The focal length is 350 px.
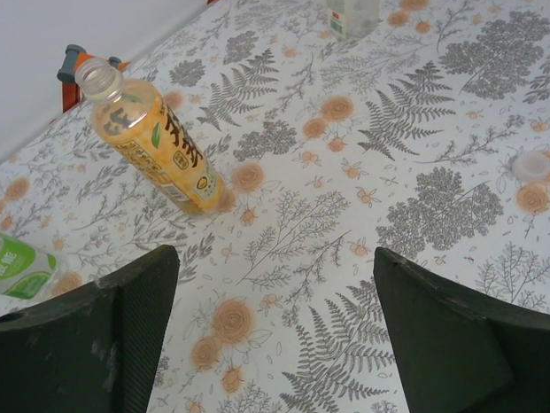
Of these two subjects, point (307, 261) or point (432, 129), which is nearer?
point (307, 261)

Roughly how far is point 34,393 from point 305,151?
39.2cm

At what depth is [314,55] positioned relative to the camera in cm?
50.0

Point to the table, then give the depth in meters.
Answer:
[283, 199], 0.412 meters

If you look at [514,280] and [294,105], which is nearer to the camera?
[514,280]

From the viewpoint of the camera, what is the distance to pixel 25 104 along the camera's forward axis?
0.551 meters

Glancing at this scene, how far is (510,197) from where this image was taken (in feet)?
1.173

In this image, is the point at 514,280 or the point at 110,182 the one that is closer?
the point at 514,280

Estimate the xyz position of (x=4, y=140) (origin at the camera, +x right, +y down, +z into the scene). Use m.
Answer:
(-0.449, -0.110, 0.566)

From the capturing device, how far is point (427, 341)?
0.103m

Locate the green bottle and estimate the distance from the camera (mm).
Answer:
[18,266], 366 mm

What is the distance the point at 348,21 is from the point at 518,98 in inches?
9.14

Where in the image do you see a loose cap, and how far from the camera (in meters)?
(531, 164), 0.353 meters

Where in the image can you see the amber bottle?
(154, 143)

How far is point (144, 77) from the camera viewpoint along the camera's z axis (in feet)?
1.840

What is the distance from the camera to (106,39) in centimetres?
56.9

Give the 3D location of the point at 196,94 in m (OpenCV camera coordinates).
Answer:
(-0.118, -0.168, 0.518)

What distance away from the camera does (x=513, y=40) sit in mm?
440

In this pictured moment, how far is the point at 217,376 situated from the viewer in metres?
0.344

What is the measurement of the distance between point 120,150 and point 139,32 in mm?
409

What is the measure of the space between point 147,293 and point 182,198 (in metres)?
0.262
